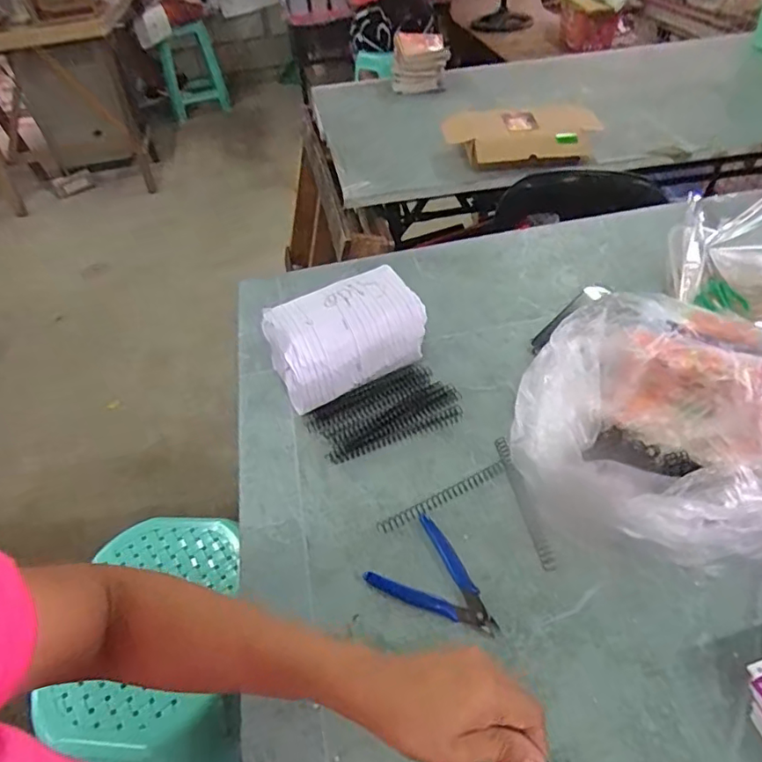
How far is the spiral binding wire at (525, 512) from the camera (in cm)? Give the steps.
Opposite edges: (499, 438), (552, 570)
Physical span ≈ 14.0 cm
Span in pixels = sqrt((552 - 499)^2 + (570 - 438)^2) = 142 px
Focal length ≈ 540 px
Depth = focal length * physical span / span in pixels = 540 * 14.0 / 142 = 53.2 cm
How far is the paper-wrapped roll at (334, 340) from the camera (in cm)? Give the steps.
Opposite edges: (273, 367), (419, 297)
Physical span ≈ 19.5 cm
Span in pixels = sqrt((419 - 273)^2 + (367 - 297)^2) = 162 px
Depth = focal length * physical span / span in pixels = 540 * 19.5 / 162 = 65.0 cm
